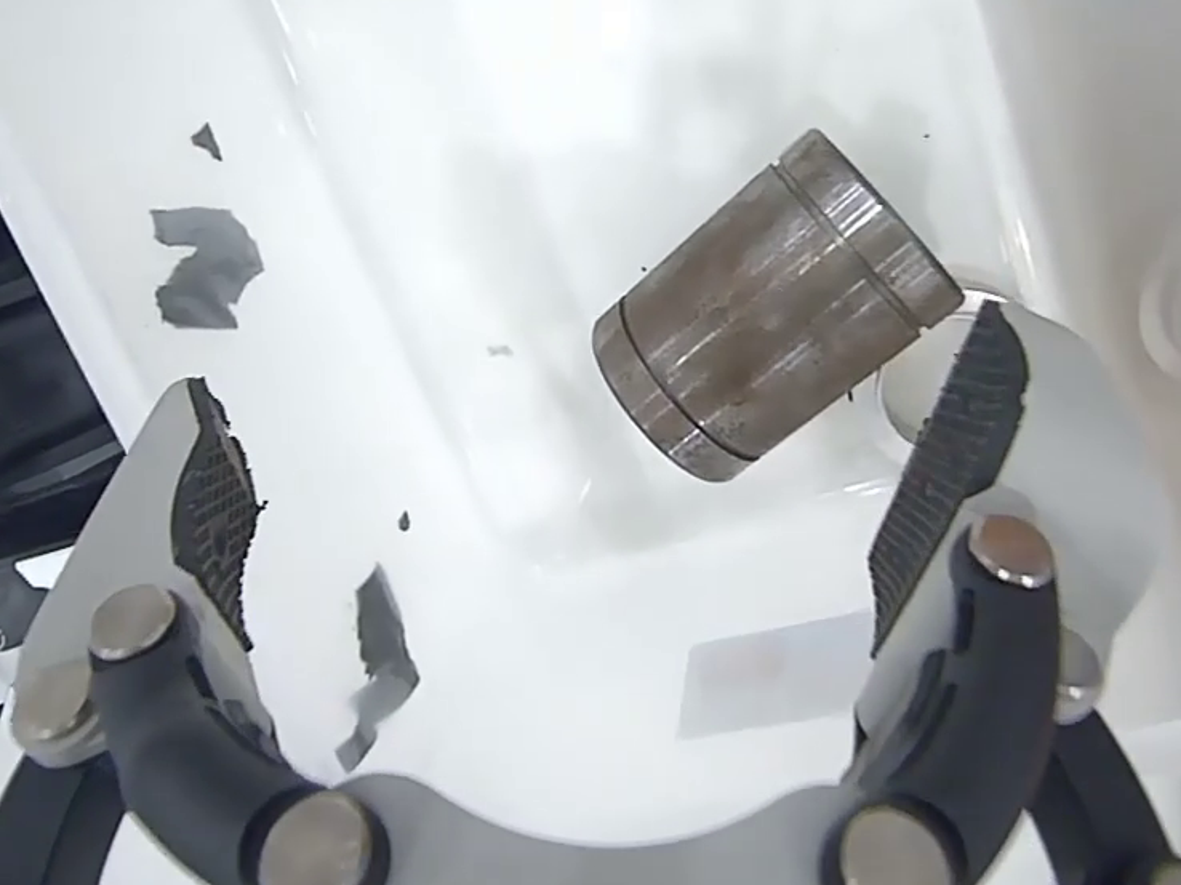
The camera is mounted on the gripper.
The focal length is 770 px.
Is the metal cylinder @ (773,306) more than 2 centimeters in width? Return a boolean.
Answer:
True
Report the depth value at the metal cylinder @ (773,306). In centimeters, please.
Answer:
16
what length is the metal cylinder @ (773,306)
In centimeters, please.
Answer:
7
